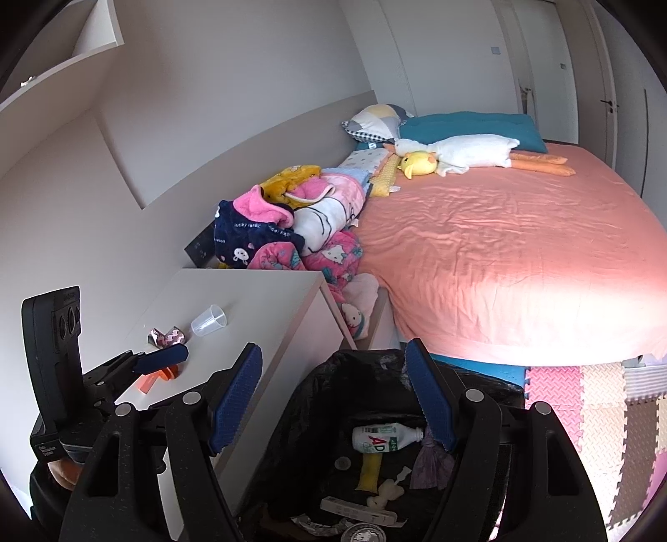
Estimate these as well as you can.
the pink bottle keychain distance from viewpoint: not in this picture
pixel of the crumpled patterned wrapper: (167,337)
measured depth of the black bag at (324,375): 40 centimeters
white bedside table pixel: (267,300)
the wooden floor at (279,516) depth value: no wooden floor in this image
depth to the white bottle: 42 centimeters
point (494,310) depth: 67 centimeters
